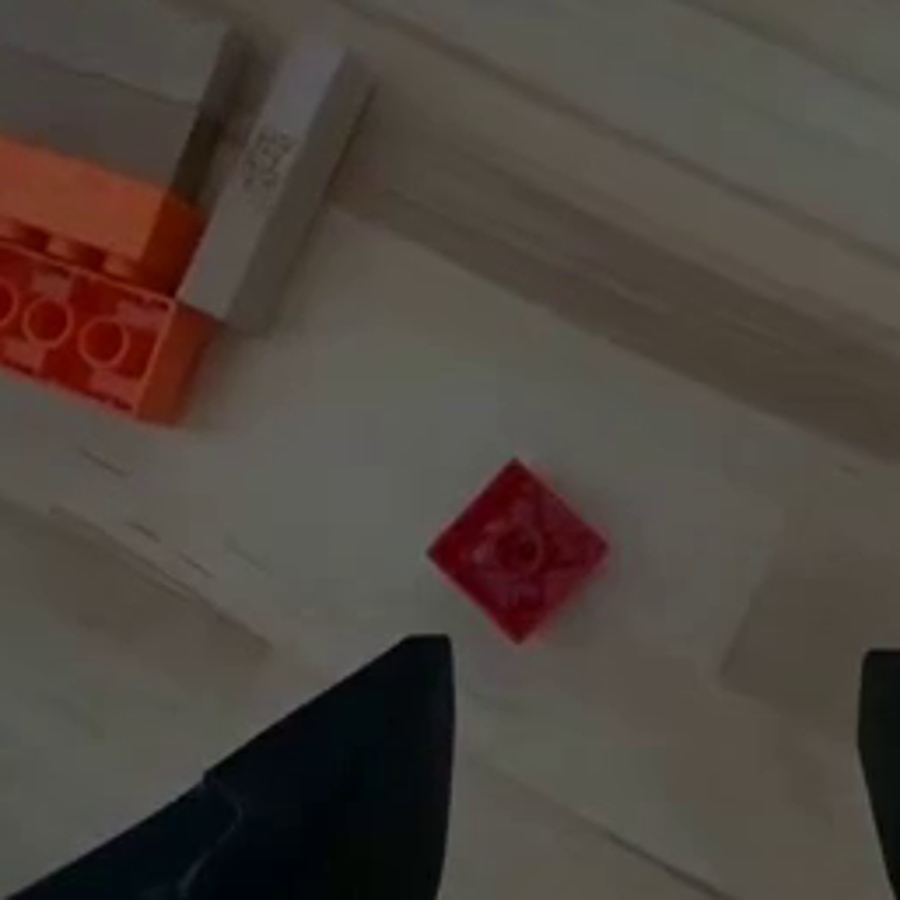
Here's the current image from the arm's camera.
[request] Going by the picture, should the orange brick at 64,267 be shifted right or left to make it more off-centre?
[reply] Left.
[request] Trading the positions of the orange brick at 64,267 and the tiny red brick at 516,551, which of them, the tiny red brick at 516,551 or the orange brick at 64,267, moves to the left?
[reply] The tiny red brick.
